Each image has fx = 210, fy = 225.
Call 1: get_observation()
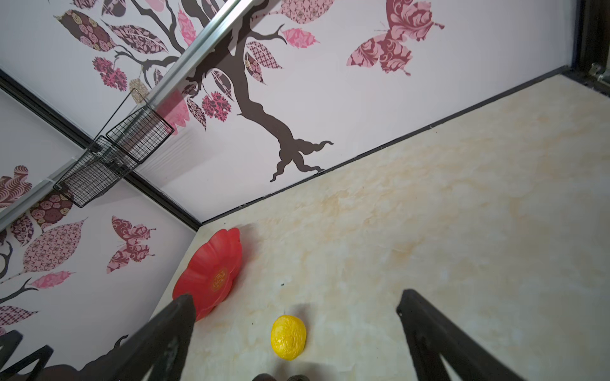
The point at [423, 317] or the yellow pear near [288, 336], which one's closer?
The point at [423, 317].
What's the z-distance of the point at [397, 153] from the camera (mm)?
506 mm.
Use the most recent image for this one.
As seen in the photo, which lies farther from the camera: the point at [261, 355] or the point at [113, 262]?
The point at [113, 262].
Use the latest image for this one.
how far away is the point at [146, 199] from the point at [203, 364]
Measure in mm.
633 mm.
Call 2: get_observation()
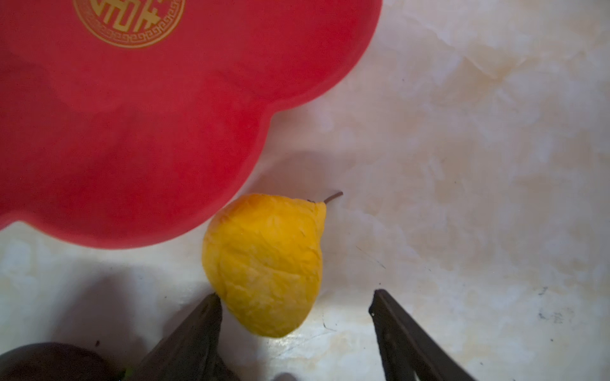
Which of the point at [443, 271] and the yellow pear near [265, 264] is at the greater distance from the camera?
The point at [443, 271].
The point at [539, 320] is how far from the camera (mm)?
139 mm.
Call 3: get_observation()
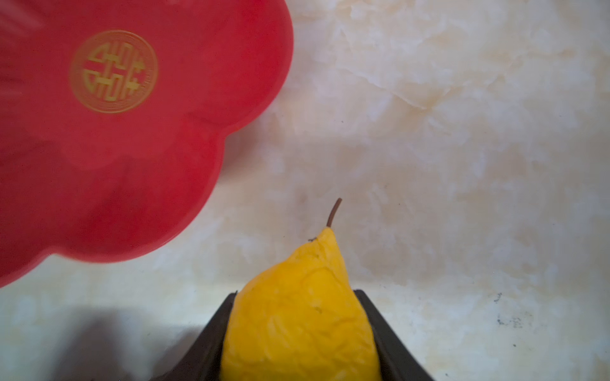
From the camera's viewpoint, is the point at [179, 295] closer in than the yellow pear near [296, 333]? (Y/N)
N.
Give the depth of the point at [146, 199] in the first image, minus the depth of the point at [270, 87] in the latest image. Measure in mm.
733 mm.
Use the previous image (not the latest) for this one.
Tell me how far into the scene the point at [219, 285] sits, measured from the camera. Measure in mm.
80 mm.
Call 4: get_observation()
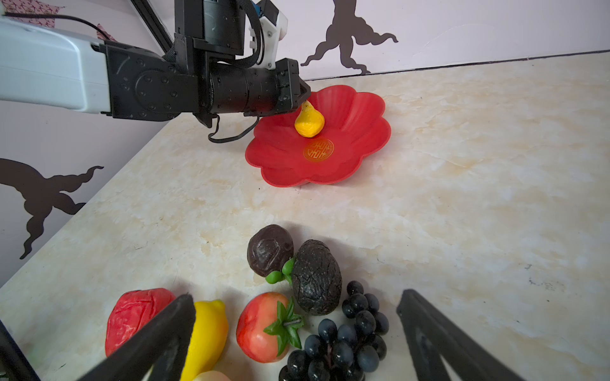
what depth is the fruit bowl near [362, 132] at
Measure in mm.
387 mm.
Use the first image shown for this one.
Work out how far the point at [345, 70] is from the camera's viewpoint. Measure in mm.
497 mm.
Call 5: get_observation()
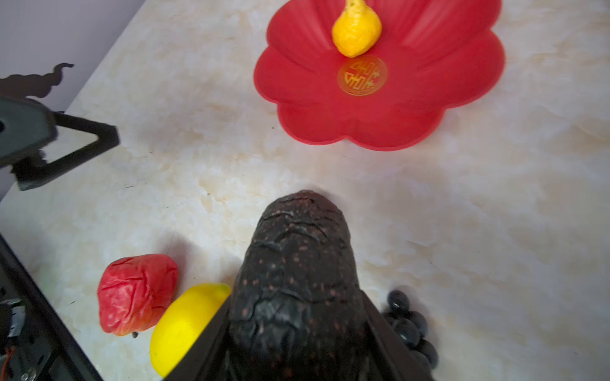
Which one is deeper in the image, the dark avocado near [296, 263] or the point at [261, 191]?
The point at [261, 191].
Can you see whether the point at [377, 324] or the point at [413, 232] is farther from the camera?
The point at [413, 232].
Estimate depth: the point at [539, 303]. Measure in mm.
172 mm.
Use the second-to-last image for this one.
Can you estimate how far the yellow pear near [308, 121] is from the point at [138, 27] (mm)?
659 mm.
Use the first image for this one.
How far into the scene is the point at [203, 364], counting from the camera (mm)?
441 mm.
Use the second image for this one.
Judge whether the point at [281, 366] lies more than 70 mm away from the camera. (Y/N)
Y.
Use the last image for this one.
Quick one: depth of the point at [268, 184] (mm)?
268 mm.
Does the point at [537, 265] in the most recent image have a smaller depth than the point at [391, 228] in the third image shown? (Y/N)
N.
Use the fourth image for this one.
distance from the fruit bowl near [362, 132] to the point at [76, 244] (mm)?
624 mm.
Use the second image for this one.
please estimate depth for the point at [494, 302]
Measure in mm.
136 mm.
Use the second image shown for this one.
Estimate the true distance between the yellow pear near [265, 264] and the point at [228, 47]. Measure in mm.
109 mm.
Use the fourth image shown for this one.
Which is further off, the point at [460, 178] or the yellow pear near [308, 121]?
The yellow pear near [308, 121].
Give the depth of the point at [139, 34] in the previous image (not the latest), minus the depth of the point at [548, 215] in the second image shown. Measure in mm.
516 mm.
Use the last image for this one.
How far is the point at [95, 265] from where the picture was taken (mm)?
303 mm.
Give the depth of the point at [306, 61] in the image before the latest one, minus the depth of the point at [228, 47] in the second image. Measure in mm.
492 mm.
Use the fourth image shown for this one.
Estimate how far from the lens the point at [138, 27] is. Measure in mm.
654 mm.
